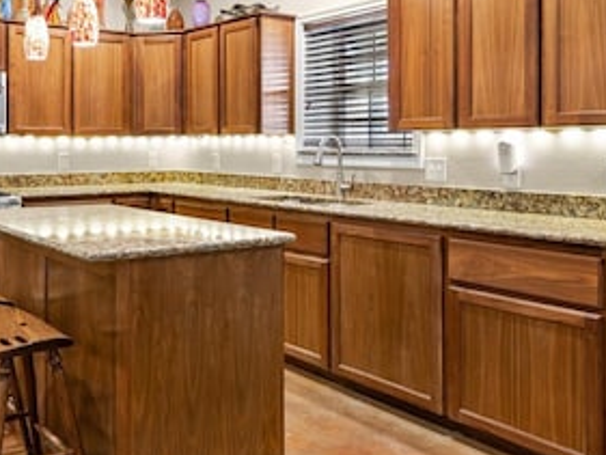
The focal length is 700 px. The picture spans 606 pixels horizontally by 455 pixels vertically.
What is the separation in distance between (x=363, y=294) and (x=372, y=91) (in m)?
1.42

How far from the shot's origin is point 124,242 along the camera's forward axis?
2310 mm

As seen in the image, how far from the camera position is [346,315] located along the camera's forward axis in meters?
3.79

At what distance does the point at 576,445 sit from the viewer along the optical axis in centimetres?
295

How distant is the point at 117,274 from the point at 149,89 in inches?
137

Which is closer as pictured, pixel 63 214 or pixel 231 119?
pixel 63 214

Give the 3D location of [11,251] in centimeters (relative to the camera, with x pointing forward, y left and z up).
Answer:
(299, 131, -12)

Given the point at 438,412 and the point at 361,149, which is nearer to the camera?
the point at 438,412

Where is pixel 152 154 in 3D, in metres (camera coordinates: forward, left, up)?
(5.95, 1.32, 0.63)

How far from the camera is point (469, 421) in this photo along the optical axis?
332 cm

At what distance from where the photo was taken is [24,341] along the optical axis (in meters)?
2.17

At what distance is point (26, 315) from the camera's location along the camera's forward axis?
8.19ft

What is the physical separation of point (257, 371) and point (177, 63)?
3.45m

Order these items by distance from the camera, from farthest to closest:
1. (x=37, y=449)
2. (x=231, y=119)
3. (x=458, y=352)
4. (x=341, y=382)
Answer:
(x=231, y=119), (x=341, y=382), (x=458, y=352), (x=37, y=449)

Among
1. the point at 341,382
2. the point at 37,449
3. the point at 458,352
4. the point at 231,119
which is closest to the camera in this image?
the point at 37,449

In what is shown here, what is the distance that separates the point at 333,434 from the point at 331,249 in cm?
94

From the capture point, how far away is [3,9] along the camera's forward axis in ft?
15.3

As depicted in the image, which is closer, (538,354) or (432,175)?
(538,354)

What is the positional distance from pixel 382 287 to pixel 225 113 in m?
2.05

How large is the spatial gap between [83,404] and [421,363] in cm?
161

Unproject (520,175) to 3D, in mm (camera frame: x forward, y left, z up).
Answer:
(3715, -1041, 272)

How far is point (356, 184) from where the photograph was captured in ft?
14.9

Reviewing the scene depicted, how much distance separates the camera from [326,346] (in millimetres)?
3920
